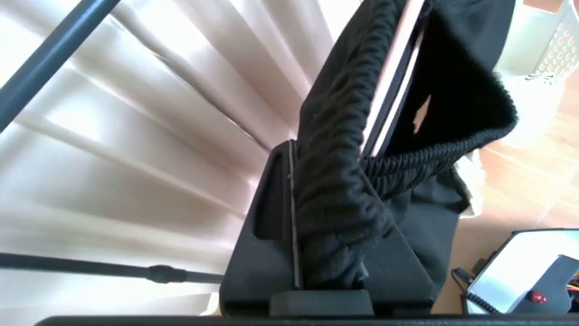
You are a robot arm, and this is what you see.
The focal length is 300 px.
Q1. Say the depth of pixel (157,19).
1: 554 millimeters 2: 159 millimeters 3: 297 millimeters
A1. 1

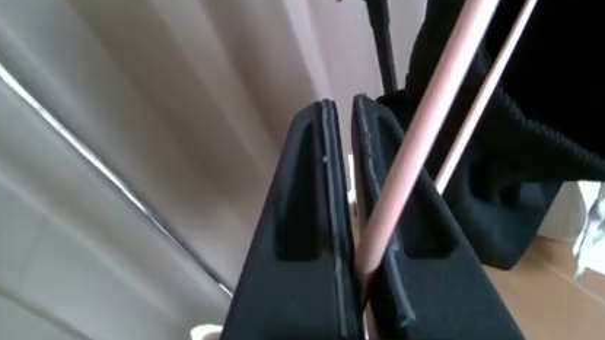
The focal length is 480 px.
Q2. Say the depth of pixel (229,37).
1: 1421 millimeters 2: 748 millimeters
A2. 2

